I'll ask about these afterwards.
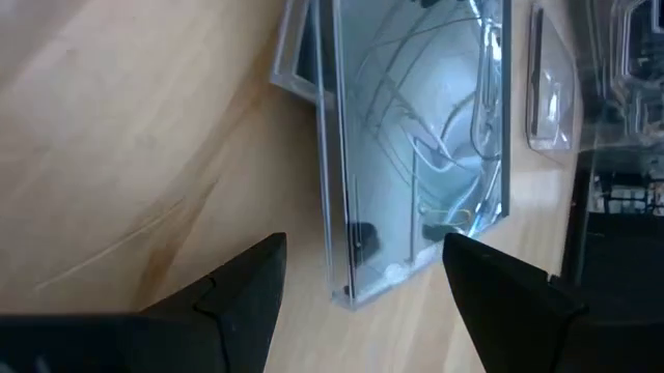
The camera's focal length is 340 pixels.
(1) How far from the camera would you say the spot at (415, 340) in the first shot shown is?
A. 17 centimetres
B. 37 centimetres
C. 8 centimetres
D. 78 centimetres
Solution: A
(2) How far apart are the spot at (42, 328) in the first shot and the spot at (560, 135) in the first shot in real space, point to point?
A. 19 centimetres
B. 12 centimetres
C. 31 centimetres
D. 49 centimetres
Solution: D
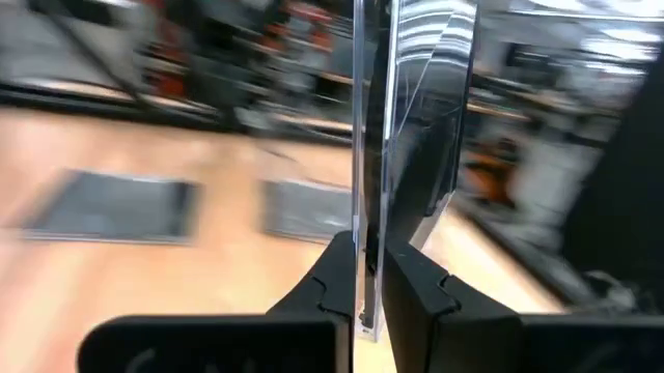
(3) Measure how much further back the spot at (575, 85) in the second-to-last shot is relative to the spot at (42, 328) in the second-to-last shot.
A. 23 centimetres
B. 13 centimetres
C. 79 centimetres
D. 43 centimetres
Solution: D
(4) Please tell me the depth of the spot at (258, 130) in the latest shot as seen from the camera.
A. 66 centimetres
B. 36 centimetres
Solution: A
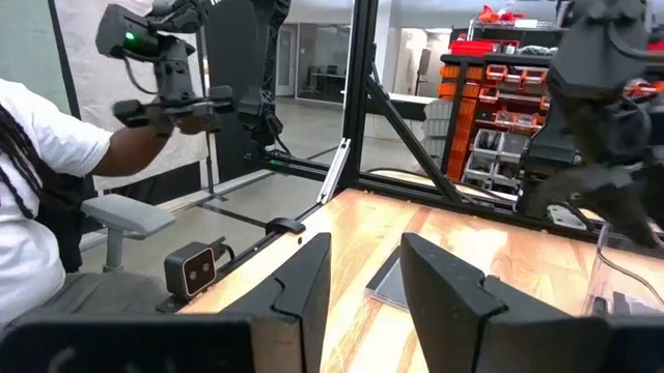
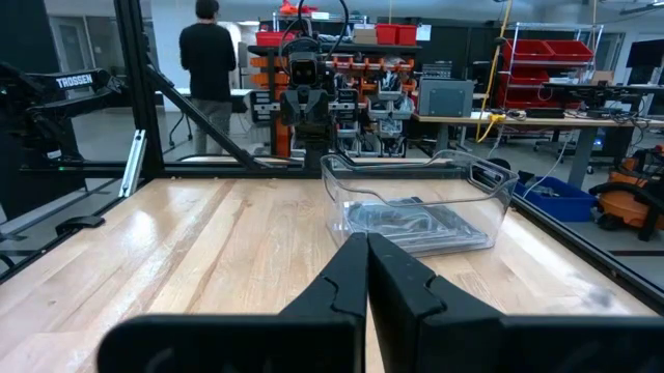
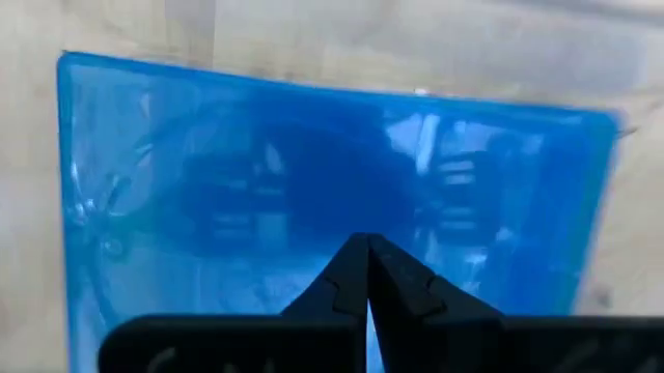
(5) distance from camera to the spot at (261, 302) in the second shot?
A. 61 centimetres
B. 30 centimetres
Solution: B
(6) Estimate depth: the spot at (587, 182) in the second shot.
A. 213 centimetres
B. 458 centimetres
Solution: A
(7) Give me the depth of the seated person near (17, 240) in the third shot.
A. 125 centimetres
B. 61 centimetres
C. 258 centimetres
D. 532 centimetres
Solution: B
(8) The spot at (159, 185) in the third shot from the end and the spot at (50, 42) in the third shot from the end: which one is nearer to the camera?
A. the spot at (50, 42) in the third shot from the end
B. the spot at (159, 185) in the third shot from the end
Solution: A
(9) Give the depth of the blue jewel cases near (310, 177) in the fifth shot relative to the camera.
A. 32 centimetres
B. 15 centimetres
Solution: B
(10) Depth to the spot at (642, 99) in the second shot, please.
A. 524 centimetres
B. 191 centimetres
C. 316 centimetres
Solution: B
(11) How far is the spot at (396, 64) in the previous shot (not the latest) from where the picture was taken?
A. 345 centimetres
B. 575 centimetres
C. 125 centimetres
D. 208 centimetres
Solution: D
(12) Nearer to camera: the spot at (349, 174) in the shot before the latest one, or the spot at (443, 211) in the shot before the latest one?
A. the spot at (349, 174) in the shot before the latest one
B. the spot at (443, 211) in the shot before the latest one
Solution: B
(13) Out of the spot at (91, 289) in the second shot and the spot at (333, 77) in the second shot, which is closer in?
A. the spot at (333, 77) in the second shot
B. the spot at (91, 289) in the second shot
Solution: B
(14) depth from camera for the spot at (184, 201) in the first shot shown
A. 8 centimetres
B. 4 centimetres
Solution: A
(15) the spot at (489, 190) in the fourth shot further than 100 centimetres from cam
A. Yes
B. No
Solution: B
